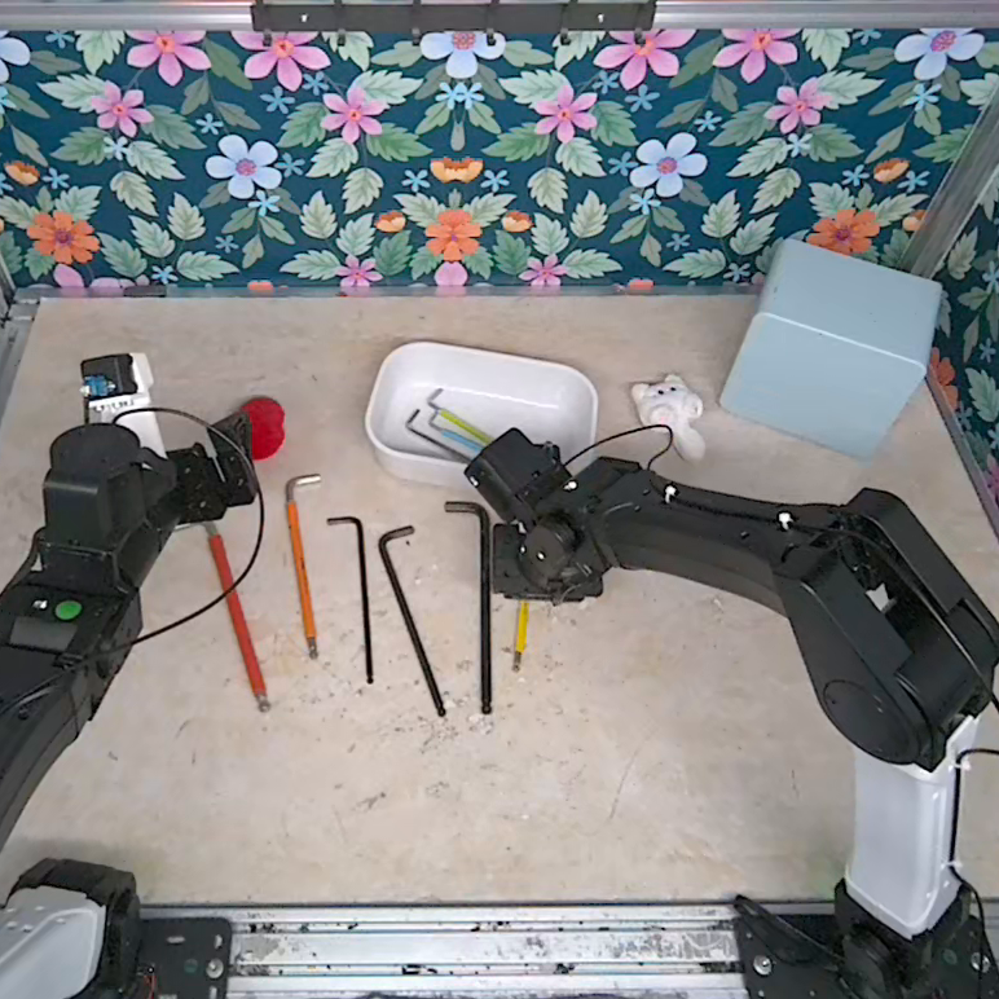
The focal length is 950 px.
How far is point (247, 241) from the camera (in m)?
1.204
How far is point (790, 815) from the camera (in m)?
0.832
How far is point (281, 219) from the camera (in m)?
1.175
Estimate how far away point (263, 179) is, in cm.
113.6
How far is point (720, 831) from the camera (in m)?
0.825
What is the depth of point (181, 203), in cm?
115.7
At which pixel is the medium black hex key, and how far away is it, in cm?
(408, 611), 95.1 cm
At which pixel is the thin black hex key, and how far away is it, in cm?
(330, 519), 101.6 cm
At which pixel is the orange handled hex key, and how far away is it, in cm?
(306, 478), 104.6 cm
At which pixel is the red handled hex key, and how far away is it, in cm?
(263, 702), 89.3 cm
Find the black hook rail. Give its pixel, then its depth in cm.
(414, 18), 94.5 cm
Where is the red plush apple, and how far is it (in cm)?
(263, 414), 109.2 cm
